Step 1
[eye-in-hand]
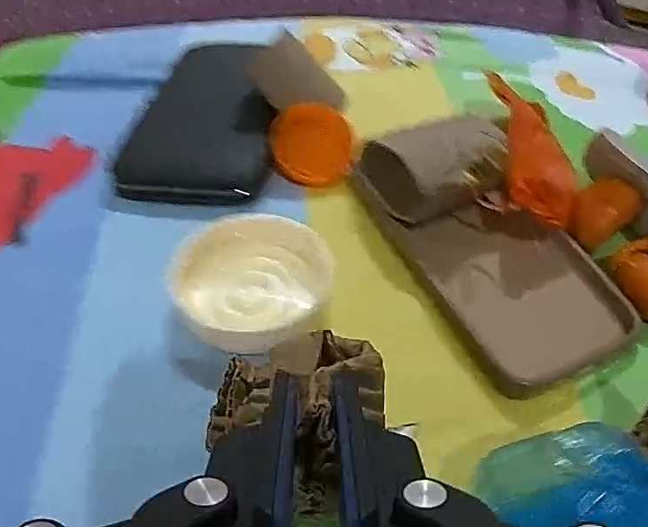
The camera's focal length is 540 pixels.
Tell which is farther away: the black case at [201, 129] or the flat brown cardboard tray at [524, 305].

the black case

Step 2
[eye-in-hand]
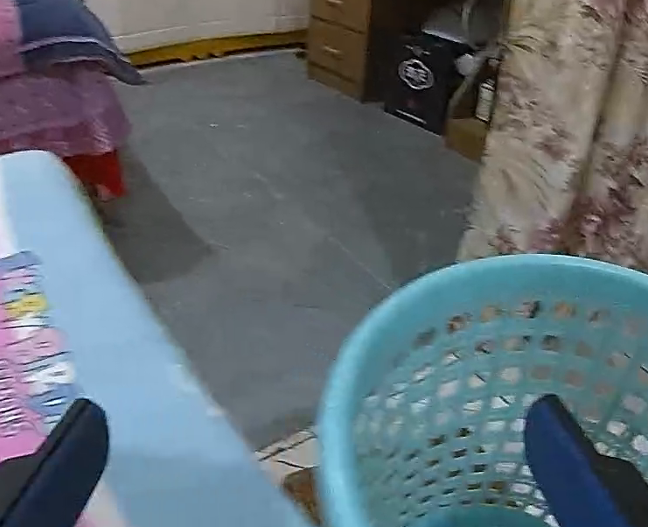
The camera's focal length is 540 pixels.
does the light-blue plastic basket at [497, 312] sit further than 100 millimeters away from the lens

yes

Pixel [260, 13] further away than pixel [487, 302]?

yes

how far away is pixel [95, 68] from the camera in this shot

about 906 millimeters

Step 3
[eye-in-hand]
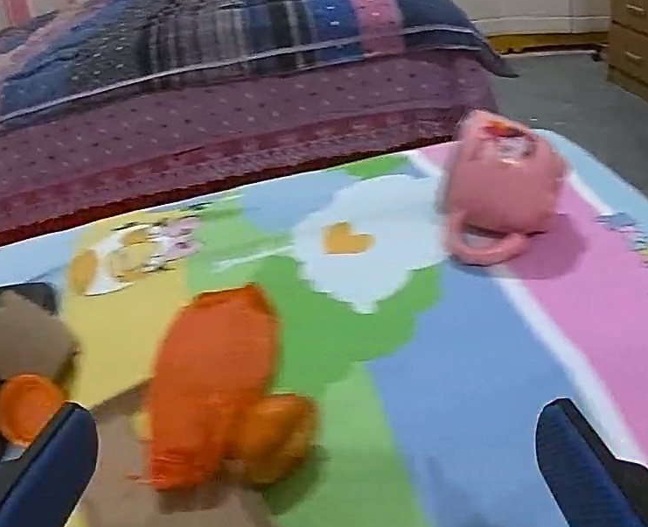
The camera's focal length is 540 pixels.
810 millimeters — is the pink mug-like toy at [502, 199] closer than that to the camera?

yes

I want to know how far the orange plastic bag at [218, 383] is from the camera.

about 259 millimeters

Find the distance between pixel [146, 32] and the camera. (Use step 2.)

about 2214 millimeters

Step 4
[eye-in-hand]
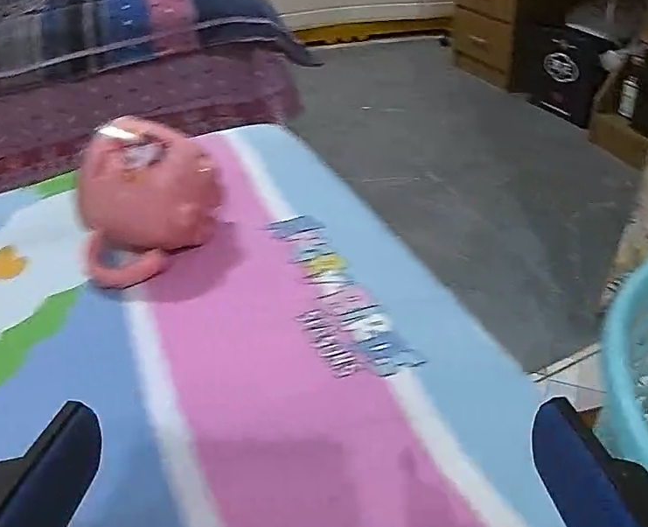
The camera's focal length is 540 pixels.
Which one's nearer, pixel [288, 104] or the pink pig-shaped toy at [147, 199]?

the pink pig-shaped toy at [147, 199]

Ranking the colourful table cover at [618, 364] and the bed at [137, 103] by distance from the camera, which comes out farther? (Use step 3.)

the bed

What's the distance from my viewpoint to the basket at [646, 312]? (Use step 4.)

about 282 millimeters

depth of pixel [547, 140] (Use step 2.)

about 636 millimeters

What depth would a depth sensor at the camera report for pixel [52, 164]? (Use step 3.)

about 1018 millimeters

